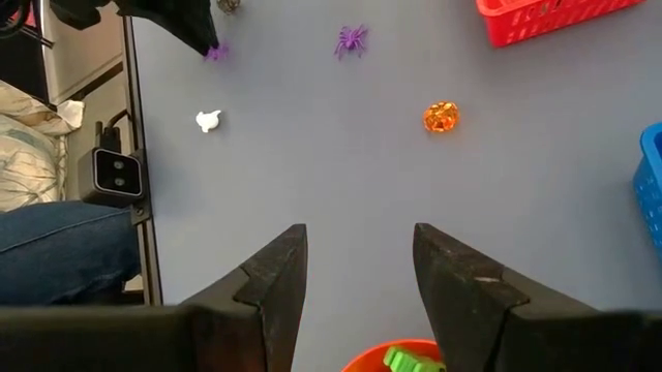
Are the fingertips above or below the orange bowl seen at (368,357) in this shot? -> above
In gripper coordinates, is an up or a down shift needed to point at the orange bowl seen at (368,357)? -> down
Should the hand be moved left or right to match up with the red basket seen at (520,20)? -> right
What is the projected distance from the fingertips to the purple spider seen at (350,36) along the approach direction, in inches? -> approximately 8.5 in
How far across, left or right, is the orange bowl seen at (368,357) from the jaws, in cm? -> right 1.3 cm
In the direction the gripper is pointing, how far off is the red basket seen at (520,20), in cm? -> approximately 12.7 cm
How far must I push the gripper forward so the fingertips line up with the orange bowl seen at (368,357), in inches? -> approximately 2.0 in
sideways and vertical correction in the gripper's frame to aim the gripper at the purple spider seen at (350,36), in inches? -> right 0.3 in / up 2.9 in
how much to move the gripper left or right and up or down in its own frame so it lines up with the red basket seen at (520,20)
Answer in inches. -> right 4.2 in / up 3.1 in
